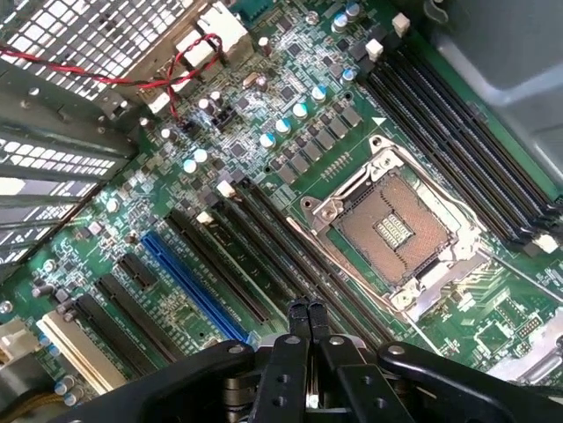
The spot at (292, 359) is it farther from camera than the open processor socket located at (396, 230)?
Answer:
No
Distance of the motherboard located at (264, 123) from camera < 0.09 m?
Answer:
No
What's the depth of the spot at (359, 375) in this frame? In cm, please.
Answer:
8.6 cm
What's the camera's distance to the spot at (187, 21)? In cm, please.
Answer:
18.3 cm
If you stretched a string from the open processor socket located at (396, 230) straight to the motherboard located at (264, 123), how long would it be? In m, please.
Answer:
0.105 m
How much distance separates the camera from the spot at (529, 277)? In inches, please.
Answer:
8.3 in
